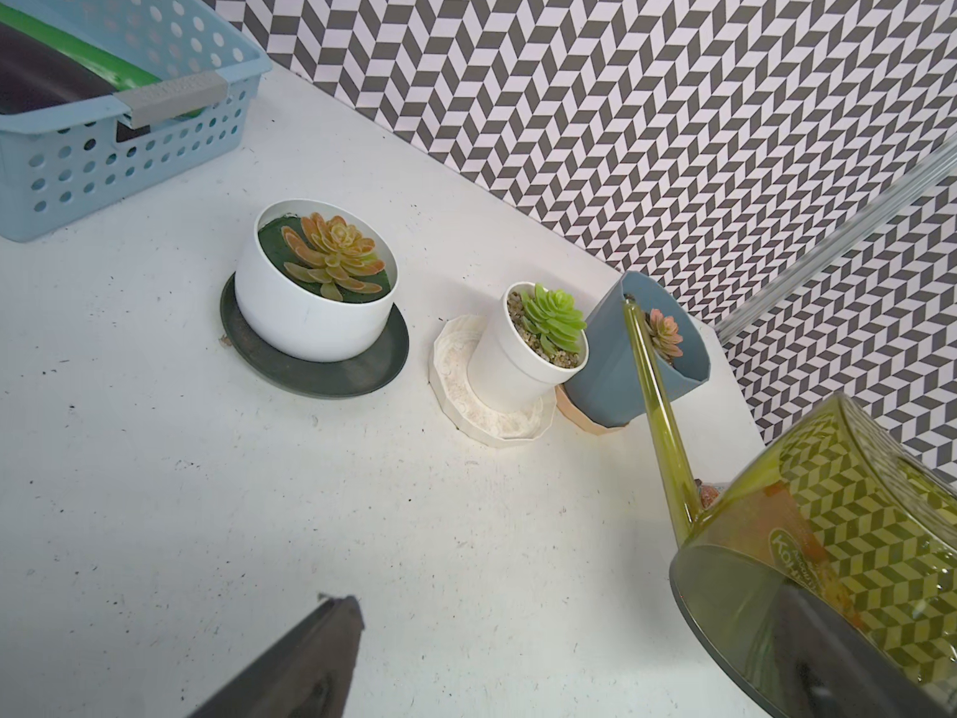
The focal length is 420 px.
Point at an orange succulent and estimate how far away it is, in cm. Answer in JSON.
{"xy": [336, 255], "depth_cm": 28.6}
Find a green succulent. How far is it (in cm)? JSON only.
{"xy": [556, 322], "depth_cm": 36.8}
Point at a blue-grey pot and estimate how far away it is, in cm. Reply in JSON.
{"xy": [601, 390], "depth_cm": 45.8}
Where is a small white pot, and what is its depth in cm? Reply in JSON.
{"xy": [324, 331], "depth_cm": 28.9}
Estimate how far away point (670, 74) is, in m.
0.588
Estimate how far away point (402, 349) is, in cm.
36.7
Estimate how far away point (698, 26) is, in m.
0.551
